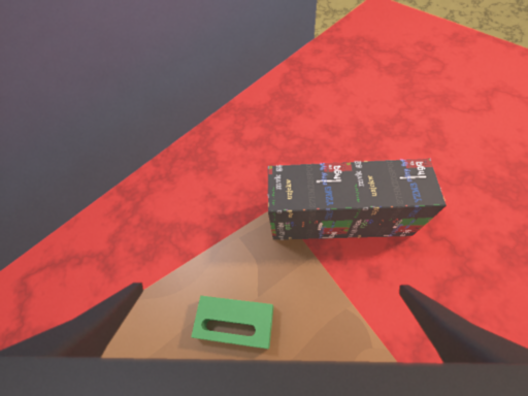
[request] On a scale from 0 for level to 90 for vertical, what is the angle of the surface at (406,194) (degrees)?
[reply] about 0 deg
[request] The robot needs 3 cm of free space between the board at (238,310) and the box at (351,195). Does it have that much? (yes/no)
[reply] yes
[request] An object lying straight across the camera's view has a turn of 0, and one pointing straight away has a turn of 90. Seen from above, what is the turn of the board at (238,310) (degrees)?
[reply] about 7 deg
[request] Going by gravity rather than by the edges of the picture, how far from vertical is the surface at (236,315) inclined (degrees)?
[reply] about 90 deg
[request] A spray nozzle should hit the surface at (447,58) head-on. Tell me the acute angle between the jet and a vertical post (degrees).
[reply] about 0 deg
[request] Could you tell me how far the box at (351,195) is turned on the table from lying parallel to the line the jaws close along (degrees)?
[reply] about 0 deg
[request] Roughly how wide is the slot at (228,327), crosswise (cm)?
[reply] about 1 cm
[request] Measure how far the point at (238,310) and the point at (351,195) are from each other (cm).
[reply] about 15 cm
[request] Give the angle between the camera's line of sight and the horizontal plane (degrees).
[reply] about 61 deg
